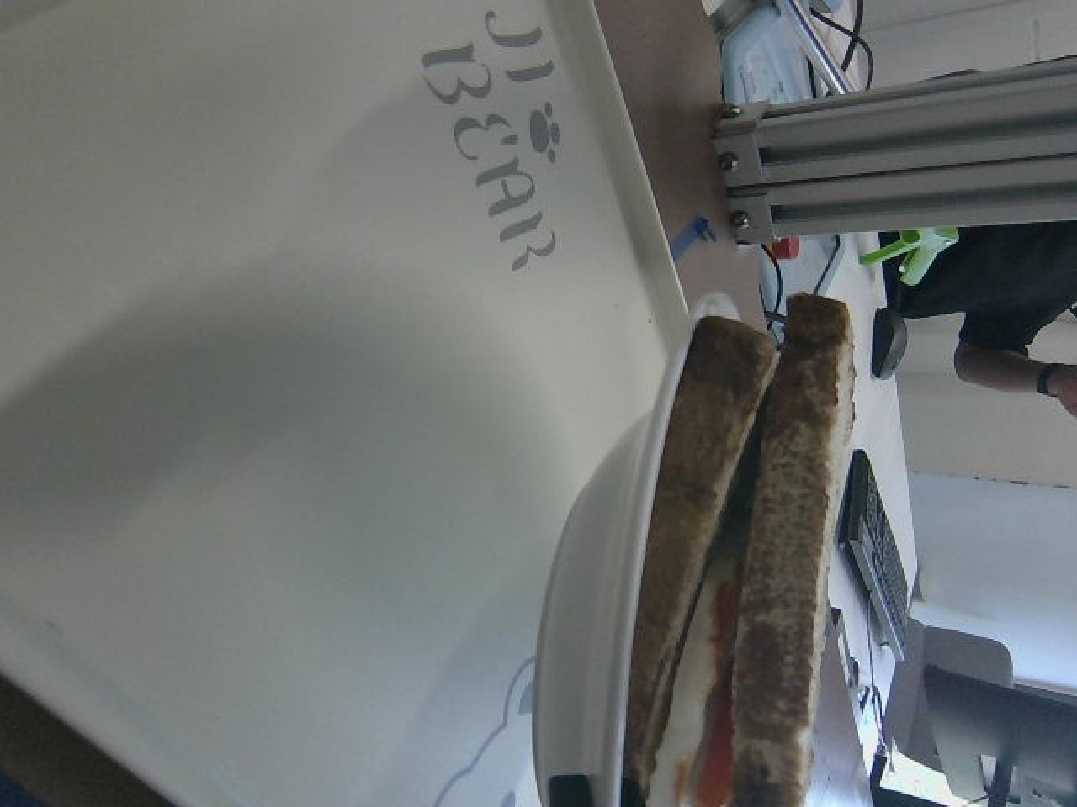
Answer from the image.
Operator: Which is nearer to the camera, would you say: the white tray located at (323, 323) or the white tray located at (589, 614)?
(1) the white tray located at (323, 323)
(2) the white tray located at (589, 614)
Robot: 2
